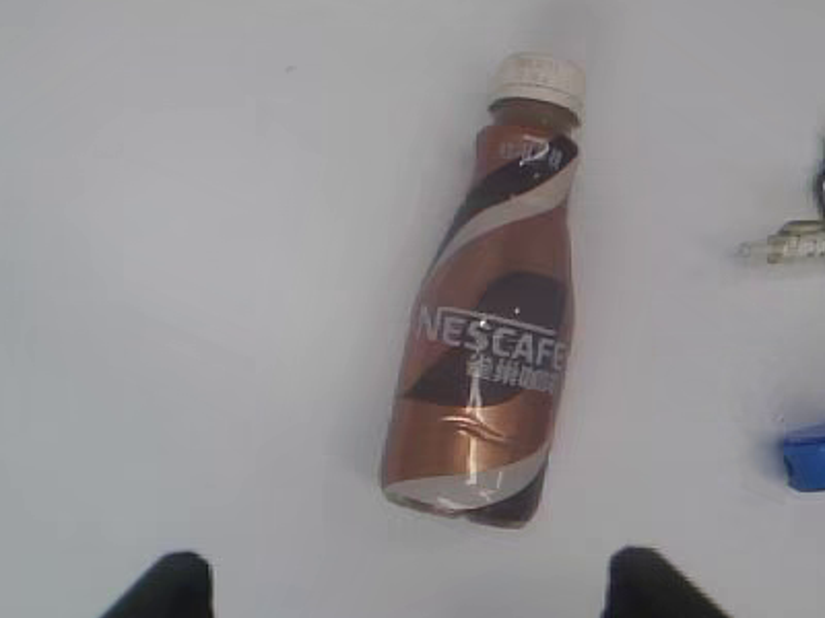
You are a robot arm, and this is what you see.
Side to side, the width of the coffee bottle at column 489, row 318 is about 0.052 meters.
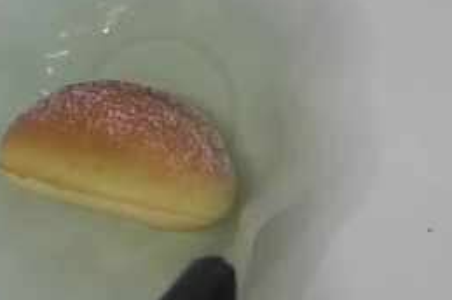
Side to side, the width of the bread at column 116, row 156 is about 0.059 meters.
